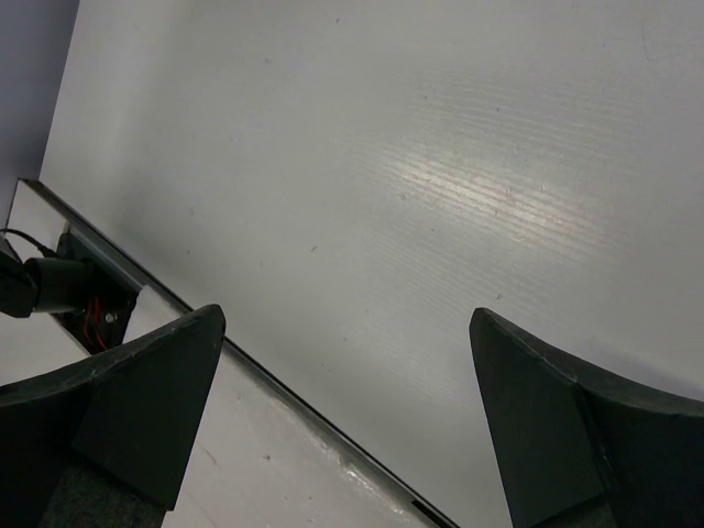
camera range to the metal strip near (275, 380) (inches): 14
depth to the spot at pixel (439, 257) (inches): 11
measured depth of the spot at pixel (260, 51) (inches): 15
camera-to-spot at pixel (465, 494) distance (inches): 10
